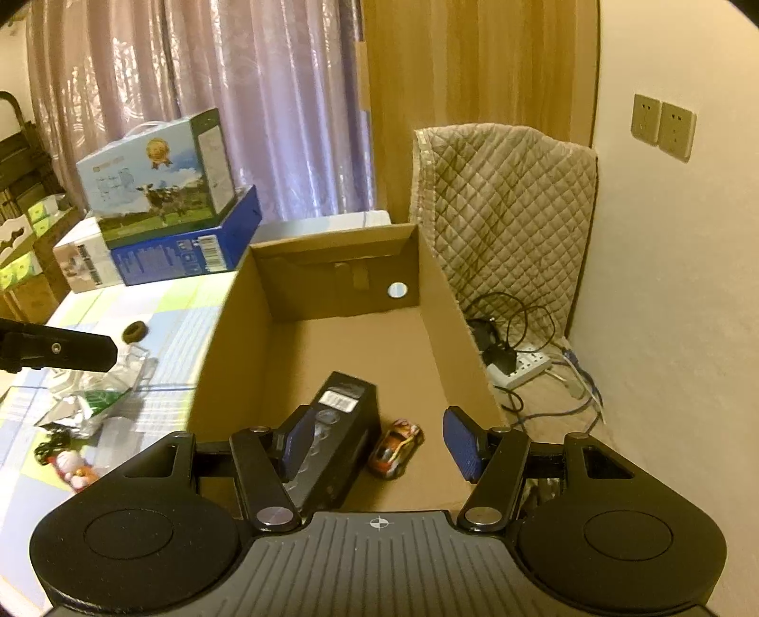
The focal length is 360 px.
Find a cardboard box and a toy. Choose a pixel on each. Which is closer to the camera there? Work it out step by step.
Cardboard box: pixel (164, 181), depth: about 48.5 cm
Toy: pixel (388, 459), depth: about 30.9 cm
Comparison: 30.9 < 48.5
Answer: toy
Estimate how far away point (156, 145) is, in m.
0.442
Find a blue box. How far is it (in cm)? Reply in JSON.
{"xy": [214, 249], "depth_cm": 57.7}
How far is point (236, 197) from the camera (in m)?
0.638
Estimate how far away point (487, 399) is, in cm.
22.8
